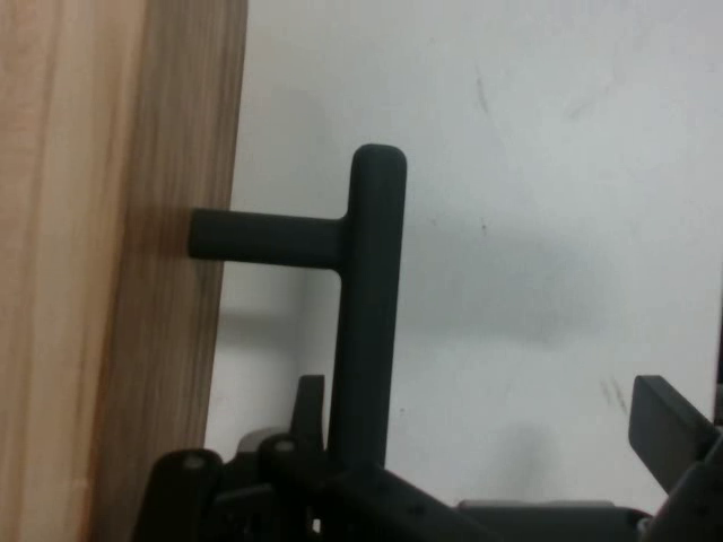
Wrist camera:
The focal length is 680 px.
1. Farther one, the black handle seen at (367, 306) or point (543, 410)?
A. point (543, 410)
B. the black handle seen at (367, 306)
A
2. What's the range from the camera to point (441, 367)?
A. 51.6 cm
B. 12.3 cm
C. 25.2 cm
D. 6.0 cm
C
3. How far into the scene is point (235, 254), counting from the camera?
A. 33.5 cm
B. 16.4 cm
B
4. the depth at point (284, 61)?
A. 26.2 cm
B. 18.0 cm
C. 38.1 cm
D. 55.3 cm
A
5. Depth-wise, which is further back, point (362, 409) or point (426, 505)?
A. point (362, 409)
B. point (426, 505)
A
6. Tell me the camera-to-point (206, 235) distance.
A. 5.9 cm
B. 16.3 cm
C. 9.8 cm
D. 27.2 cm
B
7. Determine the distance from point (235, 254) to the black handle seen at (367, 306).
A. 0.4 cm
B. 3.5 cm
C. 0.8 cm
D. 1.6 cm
B
